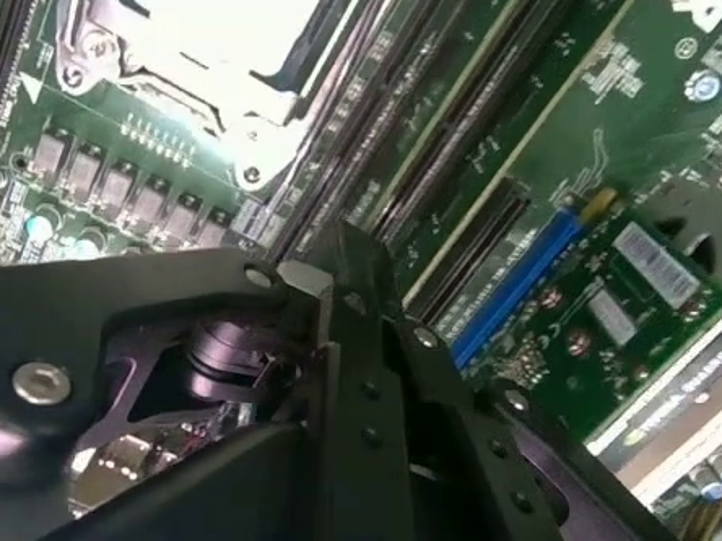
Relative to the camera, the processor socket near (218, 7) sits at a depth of sixteen centimetres.
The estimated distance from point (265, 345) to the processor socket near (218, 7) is nine centimetres.
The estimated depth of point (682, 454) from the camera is twenty-two centimetres.
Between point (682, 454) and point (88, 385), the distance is twenty-one centimetres.
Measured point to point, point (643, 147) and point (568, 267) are four centimetres apart.
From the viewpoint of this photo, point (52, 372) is seven centimetres away.
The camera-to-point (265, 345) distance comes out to eleven centimetres.
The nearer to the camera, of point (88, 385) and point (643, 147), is point (88, 385).
